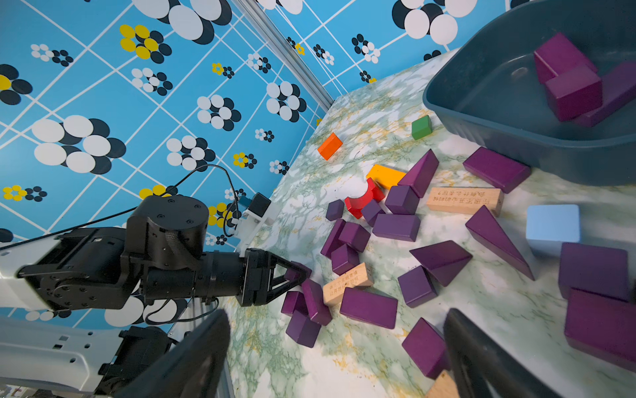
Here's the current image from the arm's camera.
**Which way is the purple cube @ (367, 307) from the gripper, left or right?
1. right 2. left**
1

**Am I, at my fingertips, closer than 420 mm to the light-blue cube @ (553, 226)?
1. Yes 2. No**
1

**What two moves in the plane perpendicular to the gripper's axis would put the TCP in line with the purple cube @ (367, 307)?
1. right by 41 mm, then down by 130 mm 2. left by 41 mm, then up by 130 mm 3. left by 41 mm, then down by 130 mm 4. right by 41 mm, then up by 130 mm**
1

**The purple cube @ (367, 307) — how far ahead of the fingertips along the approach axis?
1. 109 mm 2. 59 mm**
1

